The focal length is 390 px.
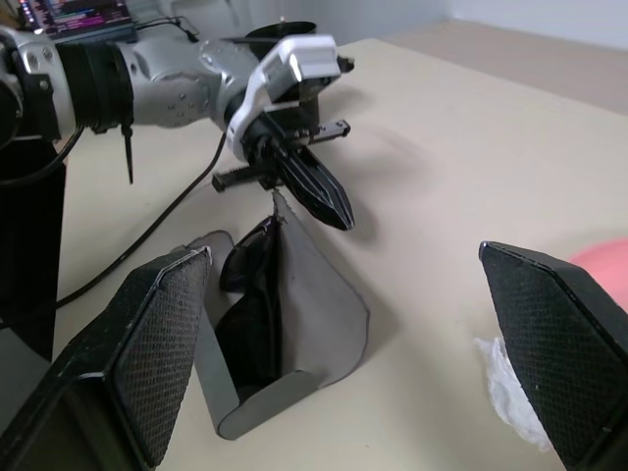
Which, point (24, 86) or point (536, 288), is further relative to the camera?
point (24, 86)

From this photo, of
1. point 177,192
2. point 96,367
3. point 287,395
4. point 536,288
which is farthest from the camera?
point 177,192

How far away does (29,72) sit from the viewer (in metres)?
0.25

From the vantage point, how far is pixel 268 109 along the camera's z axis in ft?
0.96

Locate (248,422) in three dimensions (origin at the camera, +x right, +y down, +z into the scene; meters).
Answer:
(-0.034, 0.106, 0.217)

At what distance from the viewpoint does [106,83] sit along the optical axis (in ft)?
0.91

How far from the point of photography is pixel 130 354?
6.1 centimetres

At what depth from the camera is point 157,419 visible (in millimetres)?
67

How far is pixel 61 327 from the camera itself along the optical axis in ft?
1.02

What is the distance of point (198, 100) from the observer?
0.32 m

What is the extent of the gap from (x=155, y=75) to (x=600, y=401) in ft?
1.04

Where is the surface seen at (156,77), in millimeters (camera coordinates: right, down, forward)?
(-115, -120, 290)

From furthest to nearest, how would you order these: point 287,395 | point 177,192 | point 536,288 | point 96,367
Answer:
point 177,192 → point 287,395 → point 536,288 → point 96,367

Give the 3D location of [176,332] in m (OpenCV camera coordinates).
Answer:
(-0.027, 0.019, 0.077)

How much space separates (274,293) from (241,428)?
3.66 inches

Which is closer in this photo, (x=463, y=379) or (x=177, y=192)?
(x=463, y=379)

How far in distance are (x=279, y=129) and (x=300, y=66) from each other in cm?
5.4

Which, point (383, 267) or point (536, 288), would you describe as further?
point (383, 267)

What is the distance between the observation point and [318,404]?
0.23 m

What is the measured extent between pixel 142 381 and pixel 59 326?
0.31 meters

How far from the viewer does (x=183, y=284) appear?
0.274 feet

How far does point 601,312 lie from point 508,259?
2.6cm
